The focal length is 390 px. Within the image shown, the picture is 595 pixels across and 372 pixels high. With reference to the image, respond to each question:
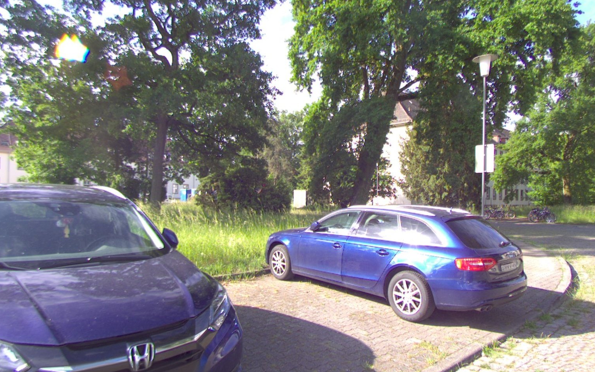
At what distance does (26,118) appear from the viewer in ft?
134

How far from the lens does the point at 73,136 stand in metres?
42.0

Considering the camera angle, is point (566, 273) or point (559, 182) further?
point (559, 182)

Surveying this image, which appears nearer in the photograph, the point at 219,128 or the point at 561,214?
the point at 219,128

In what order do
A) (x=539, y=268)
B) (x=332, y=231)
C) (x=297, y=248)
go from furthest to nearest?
1. (x=539, y=268)
2. (x=297, y=248)
3. (x=332, y=231)

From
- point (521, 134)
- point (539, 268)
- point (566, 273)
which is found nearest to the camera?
point (566, 273)

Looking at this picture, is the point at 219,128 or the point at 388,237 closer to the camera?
the point at 388,237

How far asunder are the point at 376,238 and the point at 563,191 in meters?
62.2

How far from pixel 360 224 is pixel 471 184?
3608cm

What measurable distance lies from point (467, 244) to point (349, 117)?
1770 centimetres

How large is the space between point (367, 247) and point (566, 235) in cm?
1666

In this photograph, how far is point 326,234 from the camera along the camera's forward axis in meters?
6.32

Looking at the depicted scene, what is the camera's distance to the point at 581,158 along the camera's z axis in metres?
48.7

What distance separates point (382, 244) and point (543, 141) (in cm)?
4915

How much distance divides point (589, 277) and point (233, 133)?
20694mm

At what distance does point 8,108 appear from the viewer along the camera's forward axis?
4048 cm

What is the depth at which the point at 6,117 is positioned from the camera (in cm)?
4478

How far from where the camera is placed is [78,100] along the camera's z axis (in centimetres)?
1978

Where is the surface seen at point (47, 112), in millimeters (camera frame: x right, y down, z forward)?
(-25785, -7256, 40448)

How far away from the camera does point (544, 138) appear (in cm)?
4564

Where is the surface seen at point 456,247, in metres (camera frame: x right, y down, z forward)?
(1.97, 0.74, 4.77)

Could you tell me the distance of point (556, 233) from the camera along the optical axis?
61.8ft

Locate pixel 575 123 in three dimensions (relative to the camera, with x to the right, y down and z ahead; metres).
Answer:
(30.63, -6.61, 42.91)
